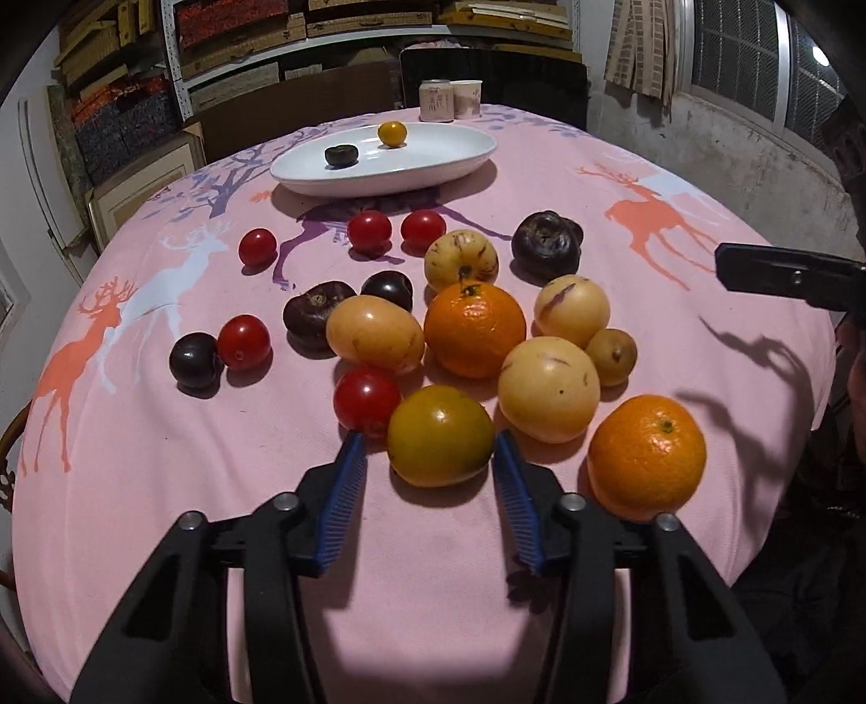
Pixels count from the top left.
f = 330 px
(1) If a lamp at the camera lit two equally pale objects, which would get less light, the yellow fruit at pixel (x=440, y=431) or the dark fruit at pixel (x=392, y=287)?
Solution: The dark fruit
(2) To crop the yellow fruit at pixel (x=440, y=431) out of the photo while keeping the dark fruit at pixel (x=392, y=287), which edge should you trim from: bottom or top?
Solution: Bottom
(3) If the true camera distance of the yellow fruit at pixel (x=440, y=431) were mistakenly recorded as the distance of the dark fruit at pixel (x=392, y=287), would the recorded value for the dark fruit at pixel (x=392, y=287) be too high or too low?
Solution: Too low
